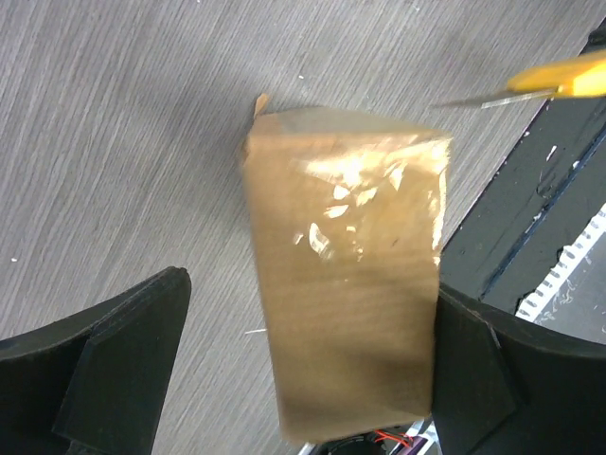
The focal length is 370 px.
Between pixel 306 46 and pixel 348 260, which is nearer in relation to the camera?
pixel 348 260

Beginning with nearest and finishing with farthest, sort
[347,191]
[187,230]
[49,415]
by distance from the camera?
1. [49,415]
2. [347,191]
3. [187,230]

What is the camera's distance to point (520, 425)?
7.3 cm

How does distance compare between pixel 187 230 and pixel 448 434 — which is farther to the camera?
pixel 187 230

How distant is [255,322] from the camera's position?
30.7cm

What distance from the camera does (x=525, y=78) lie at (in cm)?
9.2

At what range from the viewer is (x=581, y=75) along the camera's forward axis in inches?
3.33

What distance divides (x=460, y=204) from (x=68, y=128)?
0.292 metres

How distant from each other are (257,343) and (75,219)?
0.168 meters

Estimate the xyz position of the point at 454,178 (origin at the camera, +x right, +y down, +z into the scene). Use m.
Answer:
(0.120, -0.040, 0.295)

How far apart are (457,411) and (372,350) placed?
0.091ft

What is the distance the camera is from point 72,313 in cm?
28.0

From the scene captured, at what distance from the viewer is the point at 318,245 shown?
10.3 cm

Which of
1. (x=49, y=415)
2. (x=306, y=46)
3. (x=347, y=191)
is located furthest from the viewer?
(x=306, y=46)

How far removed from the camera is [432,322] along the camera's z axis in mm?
115

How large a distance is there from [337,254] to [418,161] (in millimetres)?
34

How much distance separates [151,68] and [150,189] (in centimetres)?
8.0

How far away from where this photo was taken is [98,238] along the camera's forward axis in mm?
266

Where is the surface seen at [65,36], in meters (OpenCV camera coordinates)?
(-0.146, -0.118, 0.226)

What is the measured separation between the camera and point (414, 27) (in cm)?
25.5

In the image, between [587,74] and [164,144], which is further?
[164,144]

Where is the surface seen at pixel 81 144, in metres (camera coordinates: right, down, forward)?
(-0.148, -0.057, 0.246)
